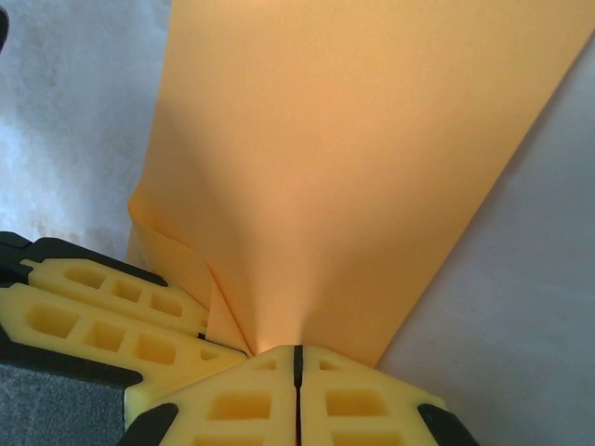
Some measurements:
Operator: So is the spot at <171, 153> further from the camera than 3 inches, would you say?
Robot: Yes.
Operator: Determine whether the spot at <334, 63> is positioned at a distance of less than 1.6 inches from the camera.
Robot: No.
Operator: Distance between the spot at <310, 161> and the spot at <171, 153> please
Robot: 2 inches.
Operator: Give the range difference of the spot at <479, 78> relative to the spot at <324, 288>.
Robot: -1 inch.
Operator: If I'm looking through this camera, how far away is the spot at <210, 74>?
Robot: 4 inches.
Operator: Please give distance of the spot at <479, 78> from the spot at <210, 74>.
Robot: 3 inches.
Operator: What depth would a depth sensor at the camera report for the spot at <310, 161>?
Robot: 3 inches.
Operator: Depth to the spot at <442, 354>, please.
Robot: 3 inches.
